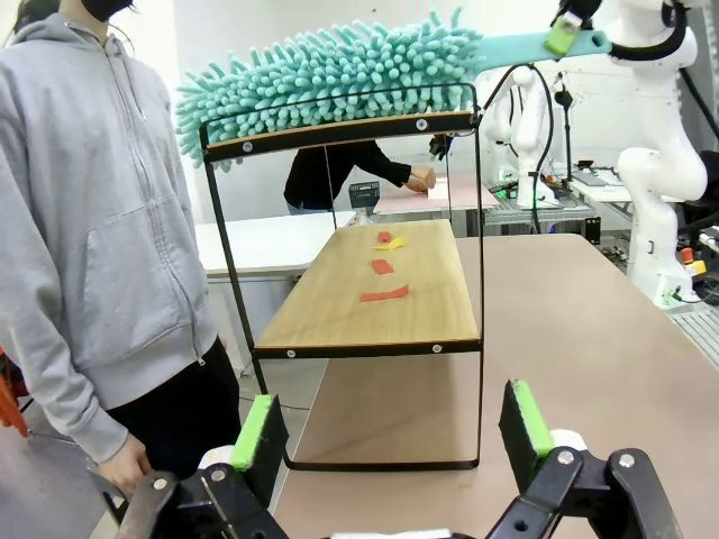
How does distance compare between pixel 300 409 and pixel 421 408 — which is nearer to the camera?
pixel 421 408

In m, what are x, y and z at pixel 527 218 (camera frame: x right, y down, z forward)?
(0.764, -0.345, 1.824)

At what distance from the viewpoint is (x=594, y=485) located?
0.282 ft

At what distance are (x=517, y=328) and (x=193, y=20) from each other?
205.0 cm

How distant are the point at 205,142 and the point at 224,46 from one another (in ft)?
7.311

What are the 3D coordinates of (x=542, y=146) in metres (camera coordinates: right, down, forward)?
(0.874, -0.722, 1.826)

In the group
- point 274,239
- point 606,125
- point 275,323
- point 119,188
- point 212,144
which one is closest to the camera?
point 212,144

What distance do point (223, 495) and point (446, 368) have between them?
1.640ft

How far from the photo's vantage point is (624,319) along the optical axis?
597 millimetres

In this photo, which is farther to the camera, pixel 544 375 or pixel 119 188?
pixel 544 375

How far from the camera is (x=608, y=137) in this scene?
2946mm

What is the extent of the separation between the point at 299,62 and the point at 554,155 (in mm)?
2741

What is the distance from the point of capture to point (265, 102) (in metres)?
0.284

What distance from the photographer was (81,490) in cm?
131.7

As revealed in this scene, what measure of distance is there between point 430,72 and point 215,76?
17.4 cm

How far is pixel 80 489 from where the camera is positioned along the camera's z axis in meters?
1.323

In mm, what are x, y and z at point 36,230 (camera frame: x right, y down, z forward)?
(-369, -66, 342)

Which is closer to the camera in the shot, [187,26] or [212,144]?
[212,144]

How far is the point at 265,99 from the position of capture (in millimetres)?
282

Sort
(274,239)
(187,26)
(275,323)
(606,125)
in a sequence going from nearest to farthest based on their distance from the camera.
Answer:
1. (275,323)
2. (274,239)
3. (187,26)
4. (606,125)

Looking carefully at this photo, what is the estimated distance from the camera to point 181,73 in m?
1.555

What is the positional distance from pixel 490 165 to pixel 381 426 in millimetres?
2710

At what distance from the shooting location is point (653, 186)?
0.766m
